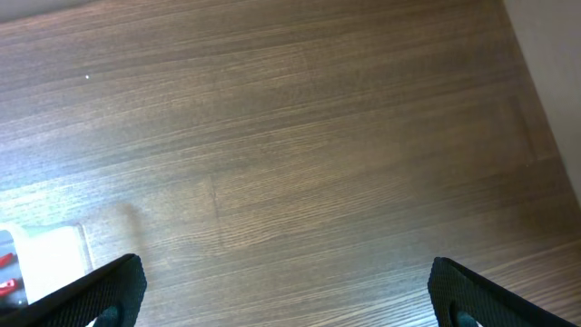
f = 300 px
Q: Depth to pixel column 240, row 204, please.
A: 39.0 cm
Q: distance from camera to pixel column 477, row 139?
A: 41.6 cm
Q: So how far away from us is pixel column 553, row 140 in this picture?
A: 42.2 cm
